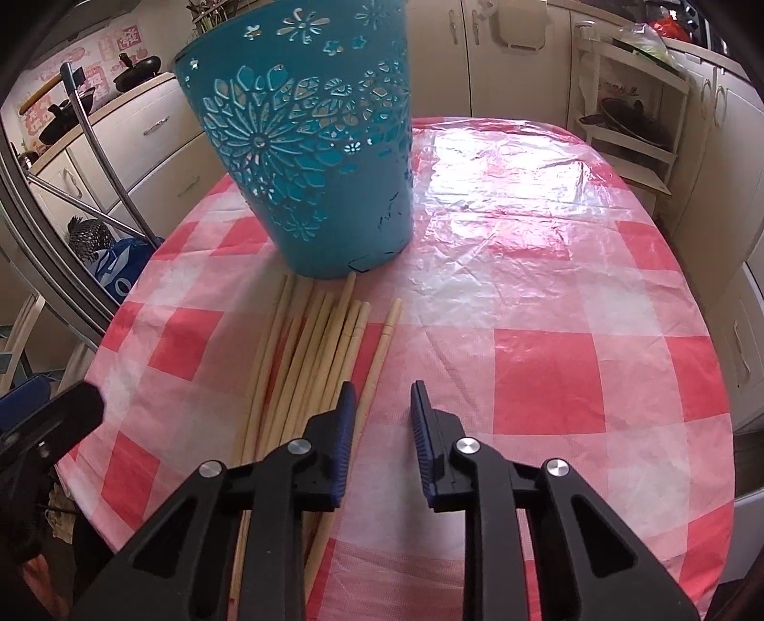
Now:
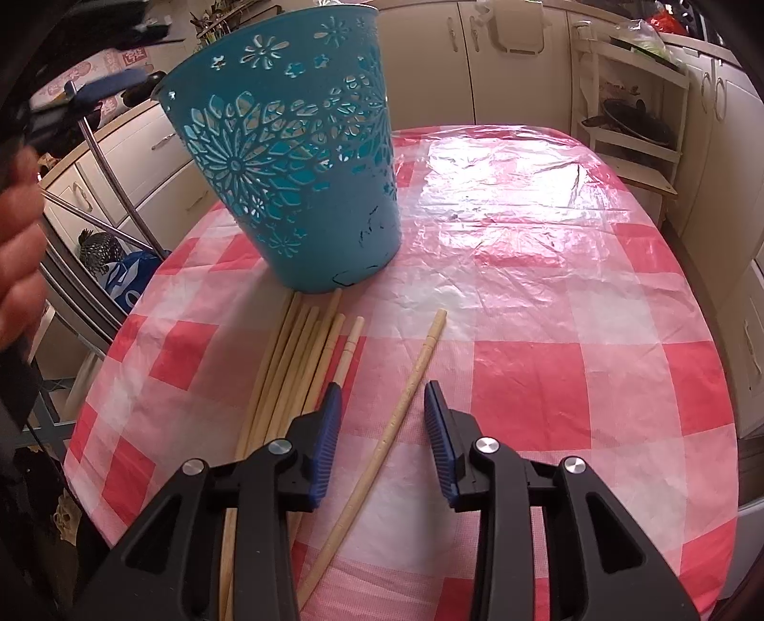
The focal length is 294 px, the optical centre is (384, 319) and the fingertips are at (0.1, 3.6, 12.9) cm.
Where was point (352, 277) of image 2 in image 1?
[368, 263]
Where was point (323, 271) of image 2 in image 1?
[340, 256]
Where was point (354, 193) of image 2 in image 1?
[377, 177]
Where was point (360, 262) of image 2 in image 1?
[378, 247]
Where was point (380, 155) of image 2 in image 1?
[404, 142]
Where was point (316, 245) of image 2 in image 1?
[334, 229]
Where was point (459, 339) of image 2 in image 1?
[479, 327]
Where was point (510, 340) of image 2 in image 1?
[527, 328]
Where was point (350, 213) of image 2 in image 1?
[372, 198]
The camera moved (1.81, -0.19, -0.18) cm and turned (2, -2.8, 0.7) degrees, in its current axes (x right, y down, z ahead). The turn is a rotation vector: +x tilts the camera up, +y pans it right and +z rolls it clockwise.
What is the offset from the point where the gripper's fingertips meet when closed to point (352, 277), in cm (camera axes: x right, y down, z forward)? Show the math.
In image 1: (368, 263)
Lens distortion: small
With the camera's turn undone = (368, 263) rotated by (-2, 2.8, -0.7) degrees = (382, 274)
Parallax in x = 382 − 352 = 30 px
Pixels from centre = 382 − 384 = -2 px
Depth = (focal length × move right − pixels from centre × move ahead) ÷ parallax = (294 × 1.81 − (-2) × (-0.18)) ÷ 30 = (532.14 − 0.36) ÷ 30 = 531.78 ÷ 30 = 17.7 cm
Right of the camera = (x − centre x) × depth ÷ focal length = (352 − 384) × 17.7 ÷ 294 = -1.9 cm
Down from the camera = (y − centre y) × depth ÷ focal length = (277 − 319) × 17.7 ÷ 294 = -2.5 cm
Offset = (right, down, depth) − fingertips = (-1.9, -2.5, 17.7) − (0.1, 3.6, 12.9) = (-2.0, -6.1, 4.8) cm
Between the fingers? no
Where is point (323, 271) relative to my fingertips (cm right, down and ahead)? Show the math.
In image 1: (340, 256)
Lens distortion: small
With the camera's turn undone = (340, 256) rotated by (-2, 2.8, -0.7) degrees = (354, 267)
Parallax in x = 354 − 323 = 31 px
Pixels from centre = 354 − 384 = -30 px
Depth = (focal length × move right − pixels from centre × move ahead) ÷ parallax = (294 × 1.81 − (-30) × (-0.18)) ÷ 31 = (532.14 − 5.4) ÷ 31 = 526.74 ÷ 31 = 17.0 cm
Right of the camera = (x − centre x) × depth ÷ focal length = (323 − 384) × 17.0 ÷ 294 = -3.5 cm
Down from the camera = (y − centre y) × depth ÷ focal length = (271 − 319) × 17.0 ÷ 294 = -2.8 cm
Offset = (right, down, depth) − fingertips = (-3.5, -2.8, 17.0) − (0.1, 3.6, 12.9) = (-3.6, -6.4, 4.1) cm
Between the fingers? no
